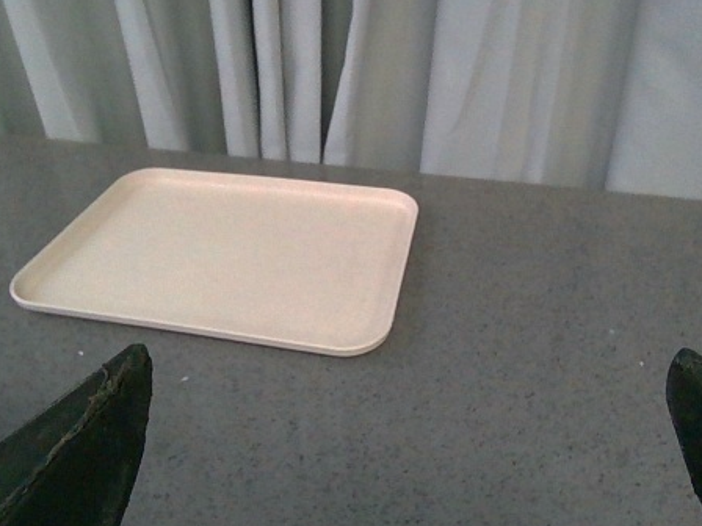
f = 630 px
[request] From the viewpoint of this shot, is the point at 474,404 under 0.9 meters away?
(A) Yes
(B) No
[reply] A
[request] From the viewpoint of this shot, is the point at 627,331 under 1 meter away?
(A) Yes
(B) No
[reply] A
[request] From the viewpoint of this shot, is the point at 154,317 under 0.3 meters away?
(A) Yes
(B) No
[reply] B
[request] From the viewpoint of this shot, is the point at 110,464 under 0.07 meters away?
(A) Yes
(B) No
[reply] B
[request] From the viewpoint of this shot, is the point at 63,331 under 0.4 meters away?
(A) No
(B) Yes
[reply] A
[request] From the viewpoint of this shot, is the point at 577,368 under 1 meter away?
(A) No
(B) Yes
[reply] B
